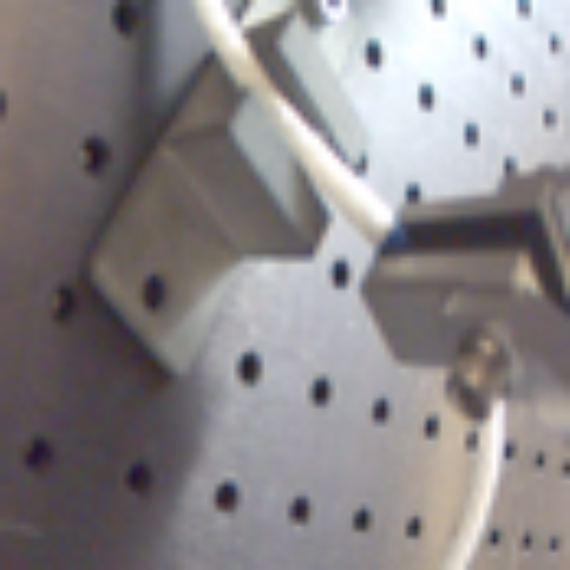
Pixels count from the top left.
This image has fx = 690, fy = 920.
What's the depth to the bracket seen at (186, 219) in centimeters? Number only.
15.0
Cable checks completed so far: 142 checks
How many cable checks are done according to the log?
142 checks
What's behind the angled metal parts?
A grey metal surface with rows of small dark holes is behind them.
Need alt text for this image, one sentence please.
Blurry close-up of angled grey metal parts and white cables against a metal surface dotted with holes.
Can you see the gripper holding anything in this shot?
No, I can't see a gripper holding anything here.
